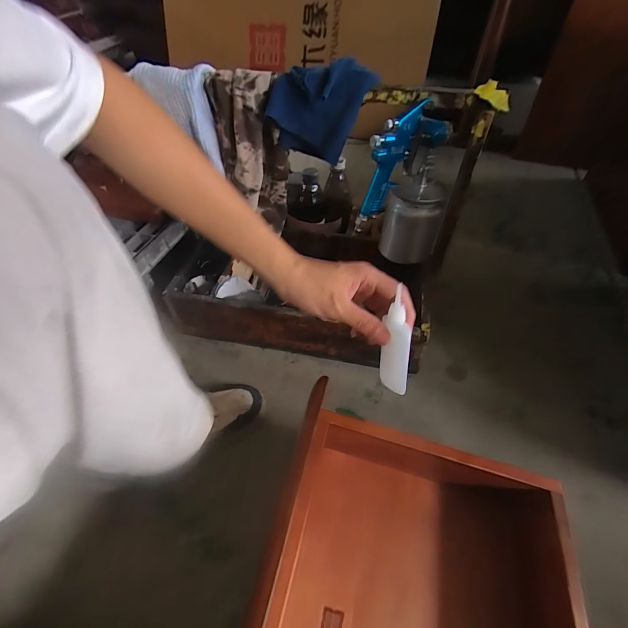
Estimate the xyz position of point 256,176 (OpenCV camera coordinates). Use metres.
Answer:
(-0.093, -0.222, 0.545)

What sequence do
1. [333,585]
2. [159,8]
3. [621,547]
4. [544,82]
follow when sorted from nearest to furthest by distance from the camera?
1. [333,585]
2. [621,547]
3. [544,82]
4. [159,8]

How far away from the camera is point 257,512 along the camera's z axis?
504 millimetres

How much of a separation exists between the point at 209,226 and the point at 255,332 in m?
0.33

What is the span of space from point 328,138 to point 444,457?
1.463 ft

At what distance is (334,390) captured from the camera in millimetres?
597

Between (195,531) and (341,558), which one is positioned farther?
(195,531)

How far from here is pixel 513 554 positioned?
0.46 m

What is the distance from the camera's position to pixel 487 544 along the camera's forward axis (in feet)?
1.56

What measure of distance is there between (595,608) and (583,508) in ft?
0.37

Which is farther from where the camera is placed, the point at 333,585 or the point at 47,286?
the point at 333,585

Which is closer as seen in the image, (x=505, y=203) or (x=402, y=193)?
(x=402, y=193)

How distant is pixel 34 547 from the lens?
441 mm

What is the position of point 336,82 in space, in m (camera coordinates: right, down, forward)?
(0.028, -0.284, 0.415)

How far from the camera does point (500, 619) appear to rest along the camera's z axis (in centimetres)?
42.9

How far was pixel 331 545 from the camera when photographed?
419mm

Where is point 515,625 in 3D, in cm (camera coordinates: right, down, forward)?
(25.1, 38.8, 42.2)

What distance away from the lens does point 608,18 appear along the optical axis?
811mm

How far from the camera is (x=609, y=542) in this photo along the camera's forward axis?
1.487ft

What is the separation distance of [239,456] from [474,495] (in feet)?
1.18

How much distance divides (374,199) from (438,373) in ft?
1.10

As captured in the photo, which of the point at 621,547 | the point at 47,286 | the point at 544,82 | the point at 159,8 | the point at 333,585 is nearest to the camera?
the point at 47,286

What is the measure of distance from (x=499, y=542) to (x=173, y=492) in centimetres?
46.9
